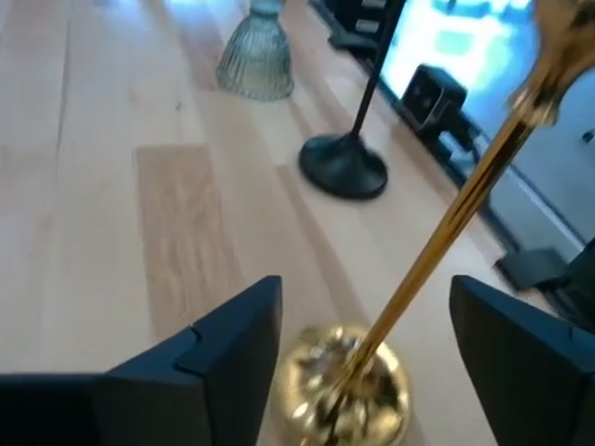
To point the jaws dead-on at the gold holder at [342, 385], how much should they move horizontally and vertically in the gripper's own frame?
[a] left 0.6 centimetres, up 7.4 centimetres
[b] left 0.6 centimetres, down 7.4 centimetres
[b] left 0.6 centimetres, down 7.4 centimetres
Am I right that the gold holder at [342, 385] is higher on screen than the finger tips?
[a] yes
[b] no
[b] no
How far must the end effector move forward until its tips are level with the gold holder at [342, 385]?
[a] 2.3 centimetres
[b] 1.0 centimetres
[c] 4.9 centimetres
[c] 4.9 centimetres
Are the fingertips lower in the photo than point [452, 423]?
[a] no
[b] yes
[a] no
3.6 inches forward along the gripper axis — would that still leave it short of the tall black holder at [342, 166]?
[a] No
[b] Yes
[b] Yes
